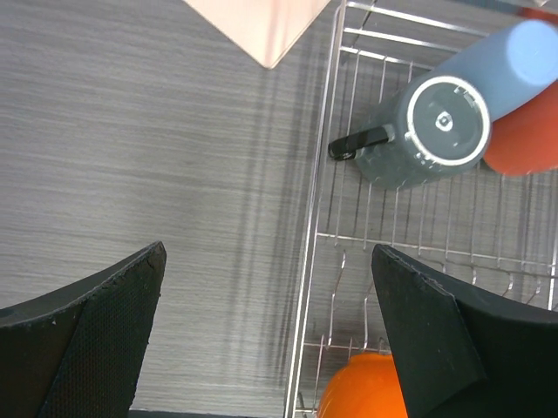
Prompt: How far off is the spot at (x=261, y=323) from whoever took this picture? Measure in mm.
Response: 347mm

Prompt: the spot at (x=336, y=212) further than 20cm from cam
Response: yes

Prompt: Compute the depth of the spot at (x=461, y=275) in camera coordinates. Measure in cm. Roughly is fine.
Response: 38cm

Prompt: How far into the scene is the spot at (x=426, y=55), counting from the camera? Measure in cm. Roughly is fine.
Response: 39cm

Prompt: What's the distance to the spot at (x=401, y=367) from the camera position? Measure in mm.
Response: 119mm

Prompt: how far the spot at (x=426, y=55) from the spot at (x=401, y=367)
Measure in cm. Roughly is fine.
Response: 38cm

